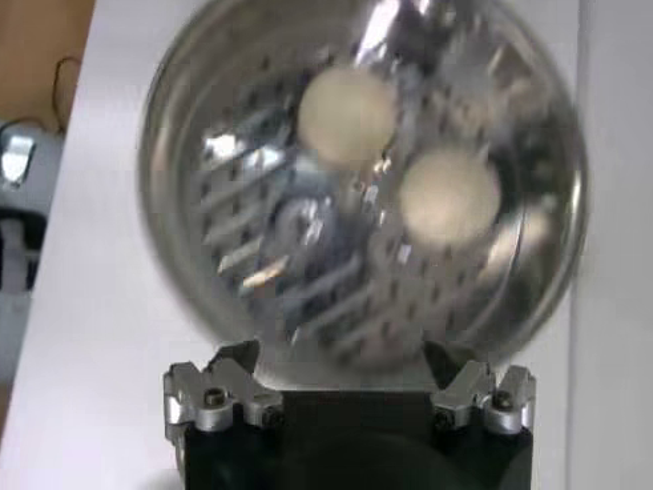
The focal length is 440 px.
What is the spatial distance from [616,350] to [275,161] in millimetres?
463

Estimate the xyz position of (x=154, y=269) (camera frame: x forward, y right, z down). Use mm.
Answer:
(463, -184, 26)

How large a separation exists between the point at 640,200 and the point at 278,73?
1.581ft

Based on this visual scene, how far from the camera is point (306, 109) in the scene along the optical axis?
0.322m

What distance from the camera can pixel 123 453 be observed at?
43.4cm

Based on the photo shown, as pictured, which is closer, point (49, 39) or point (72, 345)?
point (72, 345)

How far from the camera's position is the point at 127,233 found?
46.3cm

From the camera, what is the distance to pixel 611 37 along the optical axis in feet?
1.854

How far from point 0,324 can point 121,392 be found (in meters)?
0.638

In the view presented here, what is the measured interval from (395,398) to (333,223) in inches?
7.76

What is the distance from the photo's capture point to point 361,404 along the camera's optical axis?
0.161 meters

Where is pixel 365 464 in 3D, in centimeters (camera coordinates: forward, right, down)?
(12.8, 1.1, 6.5)

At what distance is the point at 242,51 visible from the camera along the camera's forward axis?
1.114 feet

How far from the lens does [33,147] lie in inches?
38.64

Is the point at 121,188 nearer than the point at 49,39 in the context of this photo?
Yes

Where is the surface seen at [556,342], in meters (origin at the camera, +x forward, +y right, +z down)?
(0.510, 0.270, 0.115)

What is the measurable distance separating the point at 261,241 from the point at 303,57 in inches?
6.07

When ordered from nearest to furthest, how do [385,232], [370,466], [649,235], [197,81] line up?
[370,466]
[197,81]
[385,232]
[649,235]

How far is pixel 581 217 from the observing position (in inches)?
11.40

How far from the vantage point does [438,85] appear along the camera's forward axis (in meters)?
0.366

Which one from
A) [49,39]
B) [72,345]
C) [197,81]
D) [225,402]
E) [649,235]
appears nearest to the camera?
[225,402]

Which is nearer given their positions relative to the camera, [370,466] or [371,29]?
[370,466]

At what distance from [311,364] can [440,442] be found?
7.39 inches
